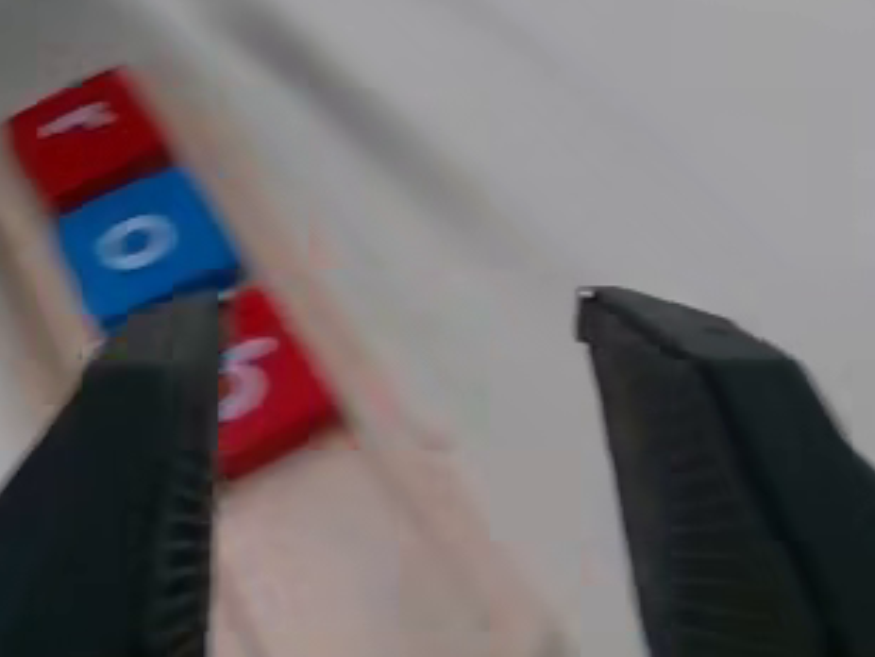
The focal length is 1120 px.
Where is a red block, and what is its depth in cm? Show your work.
Pixel: (86, 140)
Edge pixels: (22, 174), (149, 111)
Size in the image = √((149 − 22)² + (174 − 111)²) = 142 px
True size ≈ 2.9 cm
Depth = focal length × true size ÷ size in the image = 1120 × 2.9 ÷ 142 = 22.9 cm
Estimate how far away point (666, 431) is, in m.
0.08
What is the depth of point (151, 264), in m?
0.21
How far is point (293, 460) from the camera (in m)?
0.20
